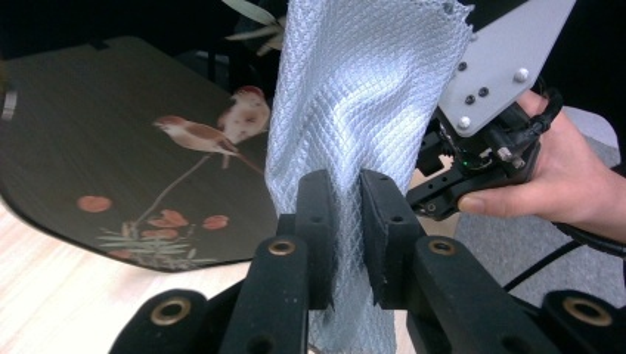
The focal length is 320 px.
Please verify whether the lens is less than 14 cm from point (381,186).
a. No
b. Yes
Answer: b
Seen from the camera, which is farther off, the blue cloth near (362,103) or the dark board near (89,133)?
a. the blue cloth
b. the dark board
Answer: b
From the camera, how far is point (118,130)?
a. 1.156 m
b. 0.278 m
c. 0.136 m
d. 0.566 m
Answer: c
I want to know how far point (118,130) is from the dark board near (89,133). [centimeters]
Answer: 1.1 cm
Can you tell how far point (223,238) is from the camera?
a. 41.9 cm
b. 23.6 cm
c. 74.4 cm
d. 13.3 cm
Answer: b
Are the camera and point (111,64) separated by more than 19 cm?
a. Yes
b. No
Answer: b
